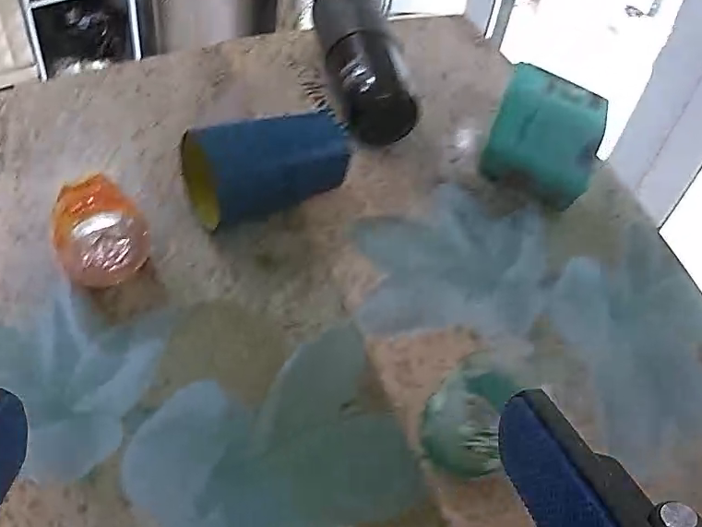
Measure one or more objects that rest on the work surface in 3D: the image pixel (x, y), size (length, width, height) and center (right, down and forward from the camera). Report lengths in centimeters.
- orange plastic bottle: [101, 237]; [6.3, 5.5, 6.3]; [-17.0, -1.8, 36.0] cm
- blue cup: [233, 173]; [11.8, 7.8, 7.4]; [-6.0, -7.0, 41.0] cm

